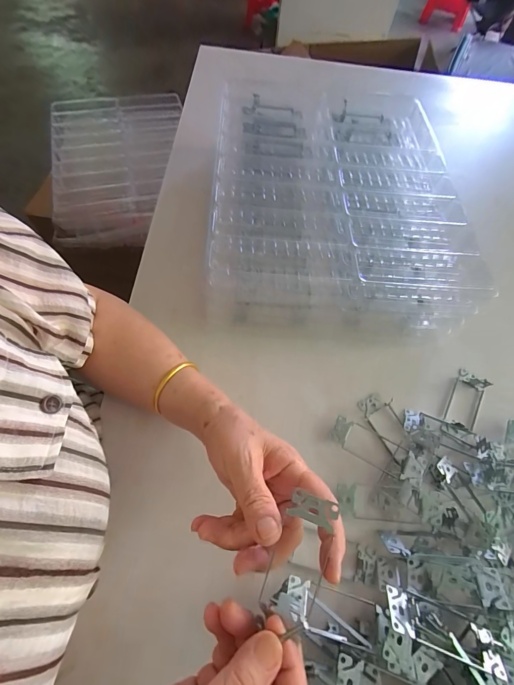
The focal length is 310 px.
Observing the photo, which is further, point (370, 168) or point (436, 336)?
point (370, 168)

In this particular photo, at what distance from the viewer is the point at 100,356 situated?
0.338 metres

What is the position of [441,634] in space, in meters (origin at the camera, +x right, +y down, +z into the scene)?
(0.158, 0.249, 0.267)

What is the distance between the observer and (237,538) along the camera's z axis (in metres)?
0.242

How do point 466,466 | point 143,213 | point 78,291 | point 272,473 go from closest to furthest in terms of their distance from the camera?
point 272,473 → point 78,291 → point 466,466 → point 143,213

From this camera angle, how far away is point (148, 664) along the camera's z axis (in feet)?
0.894

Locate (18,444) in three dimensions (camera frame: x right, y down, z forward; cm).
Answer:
(-14.2, 6.1, 18.7)

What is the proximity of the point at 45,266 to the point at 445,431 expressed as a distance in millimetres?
474

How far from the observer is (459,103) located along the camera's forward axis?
0.799 metres

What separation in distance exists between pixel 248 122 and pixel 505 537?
66.5 cm

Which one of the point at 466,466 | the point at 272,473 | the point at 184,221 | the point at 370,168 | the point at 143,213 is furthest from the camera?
the point at 143,213

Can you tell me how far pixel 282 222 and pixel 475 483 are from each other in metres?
0.391

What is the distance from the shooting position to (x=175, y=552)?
321mm

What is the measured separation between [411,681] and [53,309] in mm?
433

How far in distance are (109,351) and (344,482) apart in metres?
0.297

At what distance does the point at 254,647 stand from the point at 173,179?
2.041 feet

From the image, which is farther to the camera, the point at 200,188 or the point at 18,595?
the point at 200,188

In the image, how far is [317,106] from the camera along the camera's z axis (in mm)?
510

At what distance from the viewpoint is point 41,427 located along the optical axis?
7.98 inches

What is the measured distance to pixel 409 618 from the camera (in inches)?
10.54

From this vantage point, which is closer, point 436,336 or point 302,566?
point 302,566

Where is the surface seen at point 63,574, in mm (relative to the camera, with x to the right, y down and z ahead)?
(-119, 143, 193)

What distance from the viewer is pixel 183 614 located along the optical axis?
29.4 centimetres
